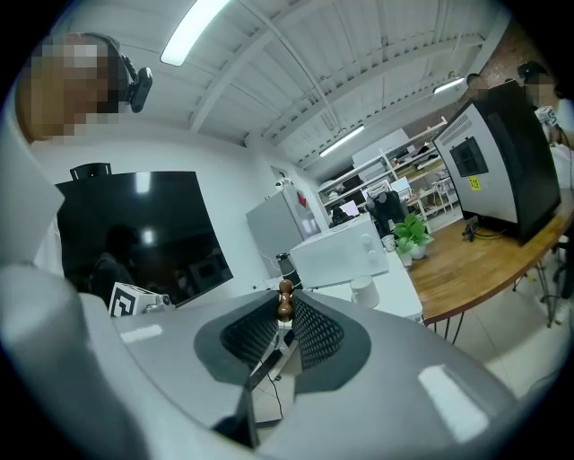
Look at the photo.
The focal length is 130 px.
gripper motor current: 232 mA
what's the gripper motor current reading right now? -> 232 mA
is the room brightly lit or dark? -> brightly lit
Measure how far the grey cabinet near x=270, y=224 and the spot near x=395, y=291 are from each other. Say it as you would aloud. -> Four feet
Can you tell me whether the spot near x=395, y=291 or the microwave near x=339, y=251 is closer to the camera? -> The spot near x=395, y=291
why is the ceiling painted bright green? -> the ceiling isn't green, it's white.
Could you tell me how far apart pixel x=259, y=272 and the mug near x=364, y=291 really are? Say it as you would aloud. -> Four feet
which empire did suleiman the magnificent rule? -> the ottoman empire
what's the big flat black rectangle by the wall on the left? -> a tv screen
